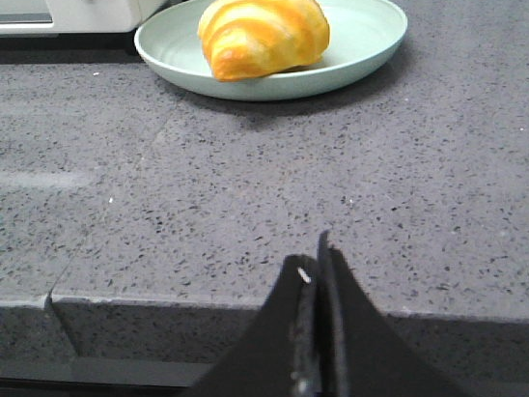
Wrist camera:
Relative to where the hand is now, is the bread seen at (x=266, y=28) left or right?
left
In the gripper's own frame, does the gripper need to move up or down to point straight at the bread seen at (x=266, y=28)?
up
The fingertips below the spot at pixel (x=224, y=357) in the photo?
No.
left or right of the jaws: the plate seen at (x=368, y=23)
right
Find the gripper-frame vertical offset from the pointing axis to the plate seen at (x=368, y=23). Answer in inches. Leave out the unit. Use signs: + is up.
1.5
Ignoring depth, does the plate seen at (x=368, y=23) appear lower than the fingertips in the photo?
No.
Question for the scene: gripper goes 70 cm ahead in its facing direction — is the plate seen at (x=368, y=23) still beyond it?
No.
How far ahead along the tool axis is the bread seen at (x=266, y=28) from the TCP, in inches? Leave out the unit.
6.9
